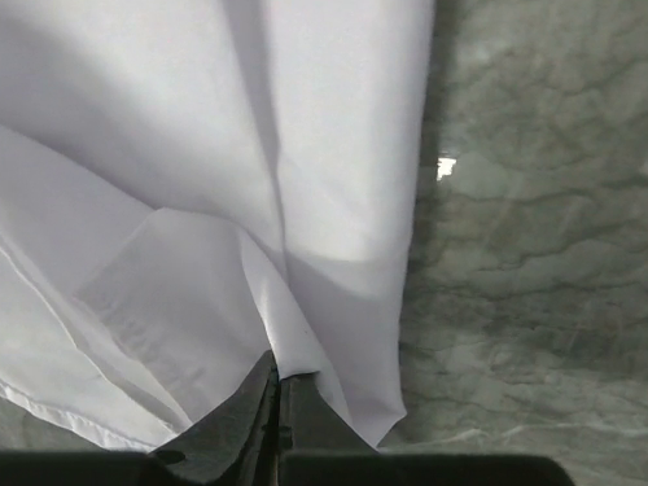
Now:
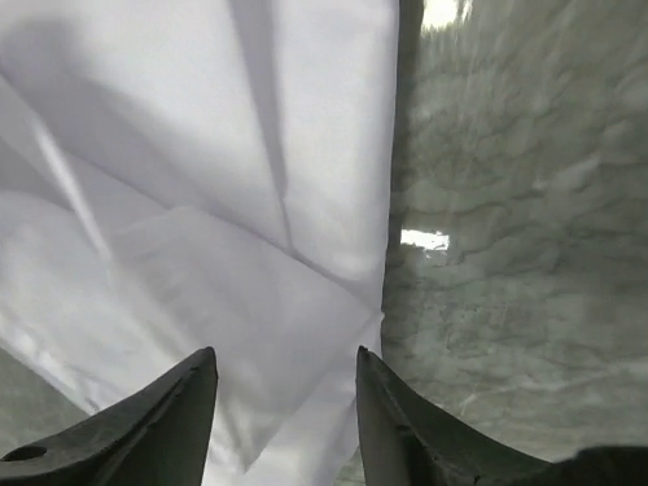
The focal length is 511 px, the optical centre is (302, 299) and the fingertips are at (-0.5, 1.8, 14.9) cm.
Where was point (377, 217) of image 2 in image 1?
[398, 200]
